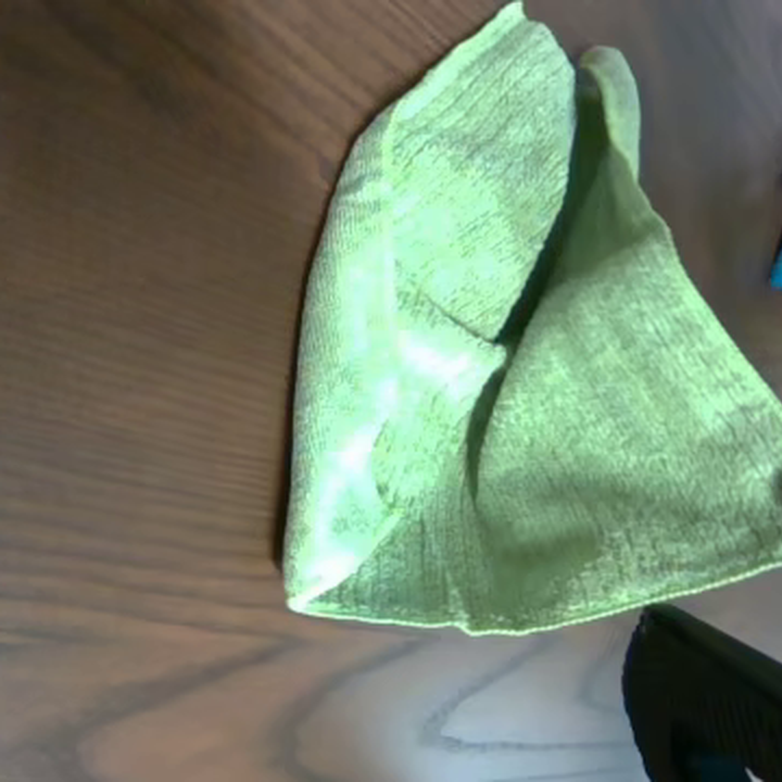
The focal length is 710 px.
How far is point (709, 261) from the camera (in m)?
0.491
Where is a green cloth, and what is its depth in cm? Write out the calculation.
Pixel: (552, 442)
Edges: (415, 89), (578, 621)
Apparent span = sqrt((578 - 415)^2 + (621 - 89)^2) = 556 px
Actual span: about 22.8 cm
Depth = focal length * actual span / apparent span = 710 * 22.8 / 556 = 29.1 cm
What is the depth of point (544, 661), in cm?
40.3
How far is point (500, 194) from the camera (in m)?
0.332
